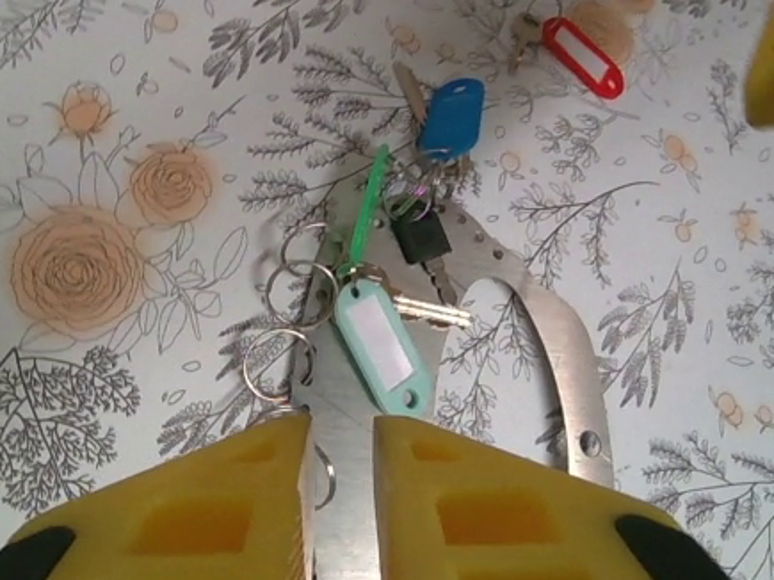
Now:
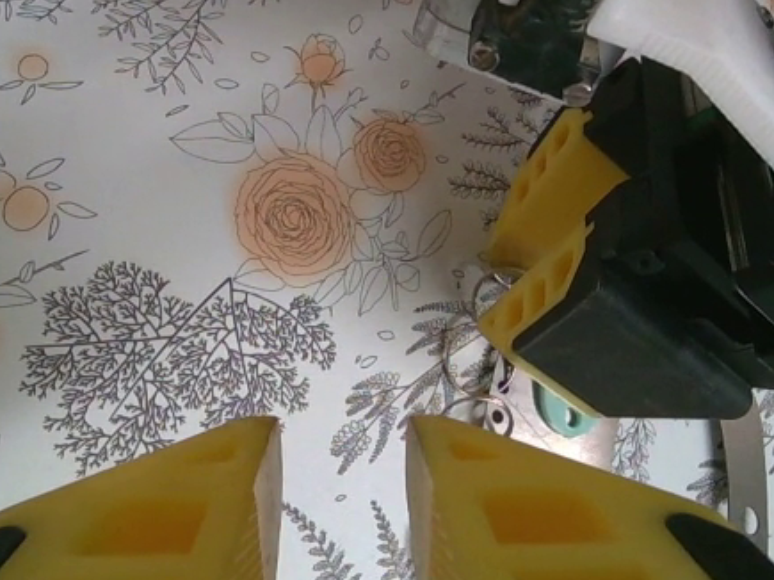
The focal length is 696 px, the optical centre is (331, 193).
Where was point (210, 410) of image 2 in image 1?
[11, 484]
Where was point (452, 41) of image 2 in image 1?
moved
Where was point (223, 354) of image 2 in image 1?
[17, 425]
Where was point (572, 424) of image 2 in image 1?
[411, 405]
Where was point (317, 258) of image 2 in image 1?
[107, 307]
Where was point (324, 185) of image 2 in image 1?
[104, 233]
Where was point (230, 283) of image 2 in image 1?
[15, 353]
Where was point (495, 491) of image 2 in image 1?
on the gripper
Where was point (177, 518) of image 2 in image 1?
on the gripper
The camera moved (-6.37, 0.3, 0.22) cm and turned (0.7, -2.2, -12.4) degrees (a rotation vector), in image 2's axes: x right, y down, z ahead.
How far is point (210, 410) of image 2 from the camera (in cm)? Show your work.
In image 1: (11, 484)
Lens distortion: small
Corrected for the turn = (11, 484) rotated by (-0.7, 2.2, 12.4) degrees = (-13, 417)
Shift in x = -13 - 210 = -223 px
Pixels from centre = -13 - 331 = -344 px
Depth = (focal length * move right - pixels from centre * move ahead) / shift = (696 * (-6.37) - (-344) * 0.22) / (-223) = (-4433.52 - (-75.68)) / (-223) = -4357.84 / (-223) = 19.5 cm
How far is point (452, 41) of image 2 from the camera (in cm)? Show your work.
In image 1: it moved, so can't triangulate
Estimated depth: about 13.9 cm
